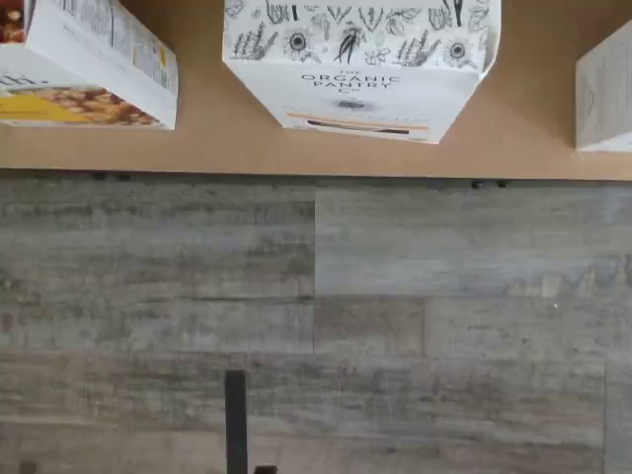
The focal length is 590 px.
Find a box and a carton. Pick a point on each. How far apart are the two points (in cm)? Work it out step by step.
Box: pixel (393, 71), depth ≈ 27.5 cm
Carton: pixel (604, 71), depth ≈ 37.8 cm
Offset across the image ≈ 14.8 cm
Depth offset = 37.8 - 27.5 = 10.3 cm
Straight-line distance = sqrt(offset across the image^2 + depth offset^2) = sqrt(14.8^2 + 10.3^2) = 18.0 cm
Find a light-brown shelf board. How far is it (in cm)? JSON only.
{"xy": [514, 132], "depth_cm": 44.0}
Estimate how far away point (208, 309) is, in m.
0.535
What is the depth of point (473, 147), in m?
0.443
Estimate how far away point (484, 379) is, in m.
0.514
